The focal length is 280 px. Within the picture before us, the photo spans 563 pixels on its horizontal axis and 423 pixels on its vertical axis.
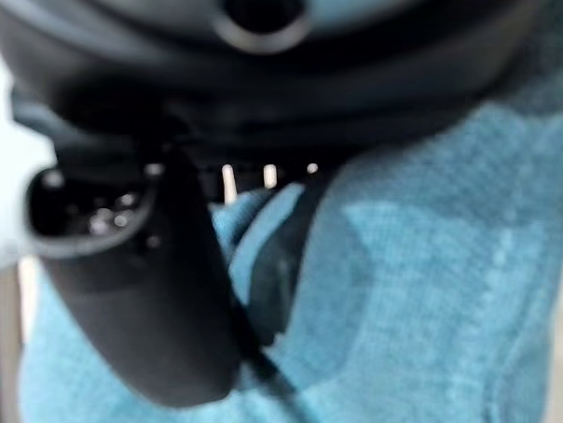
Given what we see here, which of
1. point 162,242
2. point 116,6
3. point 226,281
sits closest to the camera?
point 116,6

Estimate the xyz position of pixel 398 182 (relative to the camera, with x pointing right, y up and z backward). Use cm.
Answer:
(2.9, 0.7, -7.0)

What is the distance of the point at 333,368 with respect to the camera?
82 millimetres

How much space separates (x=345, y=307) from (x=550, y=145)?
0.196 feet

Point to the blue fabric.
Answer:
(407, 293)

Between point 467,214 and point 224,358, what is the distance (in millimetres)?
78

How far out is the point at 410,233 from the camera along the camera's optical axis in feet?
0.226

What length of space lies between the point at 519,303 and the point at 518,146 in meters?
0.038

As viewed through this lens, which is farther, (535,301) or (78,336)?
(78,336)

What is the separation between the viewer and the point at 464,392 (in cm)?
7.3

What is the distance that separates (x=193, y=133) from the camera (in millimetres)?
62

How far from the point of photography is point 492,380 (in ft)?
0.231

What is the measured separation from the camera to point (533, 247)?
0.065m

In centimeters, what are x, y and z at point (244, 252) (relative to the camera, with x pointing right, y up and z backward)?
(-1.1, -1.3, -8.6)

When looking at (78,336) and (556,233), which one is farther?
(78,336)

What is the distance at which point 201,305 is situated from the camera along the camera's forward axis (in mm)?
73

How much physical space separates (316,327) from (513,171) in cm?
6.2

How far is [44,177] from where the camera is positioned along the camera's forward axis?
63mm
